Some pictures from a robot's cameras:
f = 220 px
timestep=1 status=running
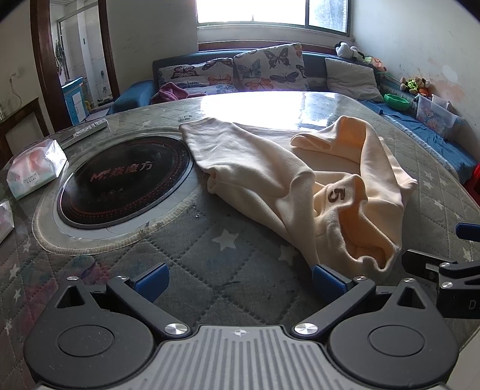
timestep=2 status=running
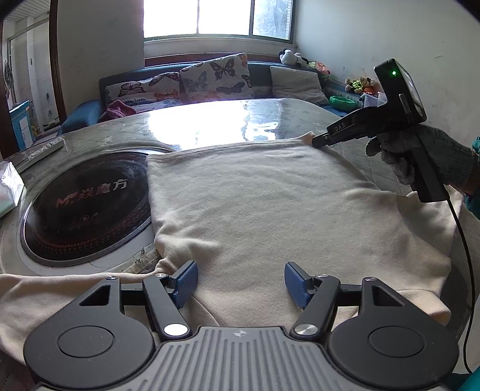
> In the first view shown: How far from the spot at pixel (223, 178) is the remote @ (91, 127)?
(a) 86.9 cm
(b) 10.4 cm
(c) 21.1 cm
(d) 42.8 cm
d
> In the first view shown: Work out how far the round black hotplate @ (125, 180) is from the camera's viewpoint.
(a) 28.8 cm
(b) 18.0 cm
a
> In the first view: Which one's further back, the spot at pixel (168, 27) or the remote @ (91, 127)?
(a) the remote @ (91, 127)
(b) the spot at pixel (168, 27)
b
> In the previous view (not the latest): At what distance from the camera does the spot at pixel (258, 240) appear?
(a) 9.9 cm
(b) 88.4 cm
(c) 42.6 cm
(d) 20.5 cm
d
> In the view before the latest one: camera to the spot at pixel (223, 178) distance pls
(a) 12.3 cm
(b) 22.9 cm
b
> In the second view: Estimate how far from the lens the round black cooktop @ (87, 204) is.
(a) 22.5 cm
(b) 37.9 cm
a
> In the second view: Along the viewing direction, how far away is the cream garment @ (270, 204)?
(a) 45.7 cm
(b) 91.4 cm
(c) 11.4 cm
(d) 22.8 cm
d
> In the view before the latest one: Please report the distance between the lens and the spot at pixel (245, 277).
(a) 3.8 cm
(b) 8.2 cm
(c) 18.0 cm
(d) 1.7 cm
c
